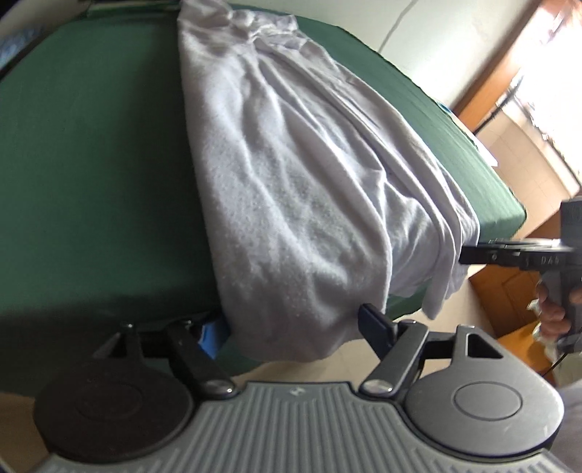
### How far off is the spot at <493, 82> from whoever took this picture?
103.6cm

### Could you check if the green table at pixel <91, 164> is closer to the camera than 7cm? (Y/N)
N

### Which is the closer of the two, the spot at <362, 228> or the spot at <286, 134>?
The spot at <362, 228>

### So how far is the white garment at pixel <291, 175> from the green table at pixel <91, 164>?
11.3cm

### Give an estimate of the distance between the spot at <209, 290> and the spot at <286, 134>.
11.0cm

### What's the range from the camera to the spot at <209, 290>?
11.0cm

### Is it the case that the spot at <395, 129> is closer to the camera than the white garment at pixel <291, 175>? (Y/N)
N

